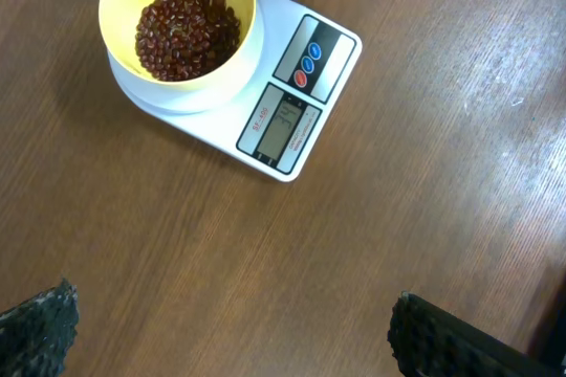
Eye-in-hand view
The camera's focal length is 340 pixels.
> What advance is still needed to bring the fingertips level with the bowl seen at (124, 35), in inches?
About 9.3 inches, forward only.
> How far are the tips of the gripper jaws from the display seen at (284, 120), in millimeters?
The display seen at (284, 120) is 236 millimeters away.
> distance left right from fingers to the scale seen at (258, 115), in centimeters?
1.7 centimeters to the right to line up with the scale seen at (258, 115).
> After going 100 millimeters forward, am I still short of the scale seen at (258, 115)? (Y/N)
Y
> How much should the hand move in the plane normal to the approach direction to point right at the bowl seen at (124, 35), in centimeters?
The alignment correction needed for the bowl seen at (124, 35) in the gripper's own frame is 9.6 centimeters to the left and 6.3 centimeters up.
